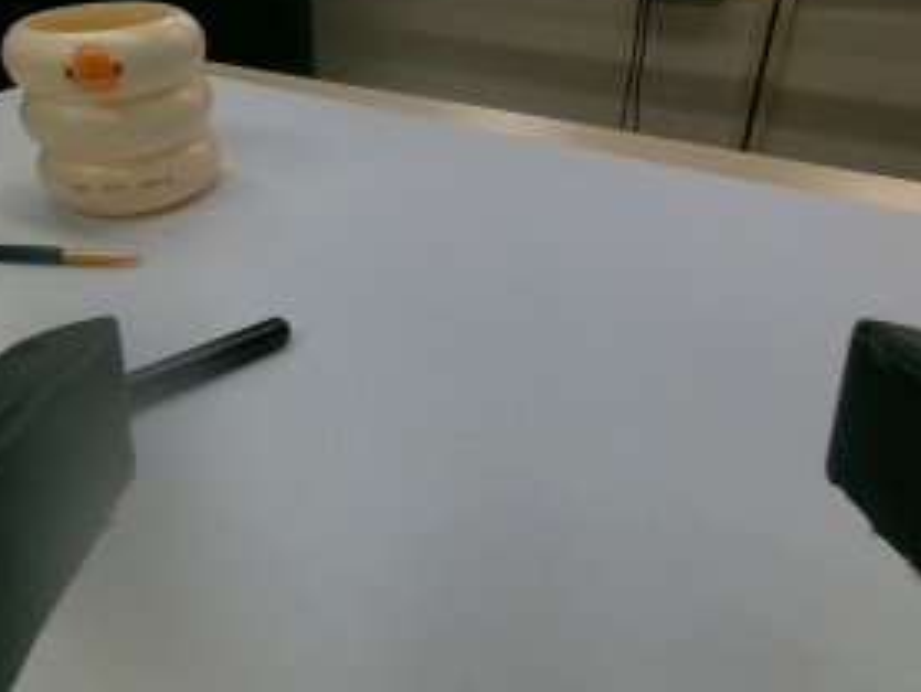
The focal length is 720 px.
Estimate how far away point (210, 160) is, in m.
0.415
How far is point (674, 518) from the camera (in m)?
0.214
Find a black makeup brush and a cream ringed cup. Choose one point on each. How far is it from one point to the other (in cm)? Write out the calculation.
Black makeup brush: pixel (213, 355), depth ≈ 27.4 cm
Cream ringed cup: pixel (110, 104), depth ≈ 36.1 cm
Gap across the image ≈ 14.1 cm
Depth gap = 36.1 − 27.4 = 8.7 cm
Distance = √(gap across the image² + depth gap²) = √(14.1² + 8.7²) = 16.6 cm
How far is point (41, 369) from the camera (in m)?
0.075
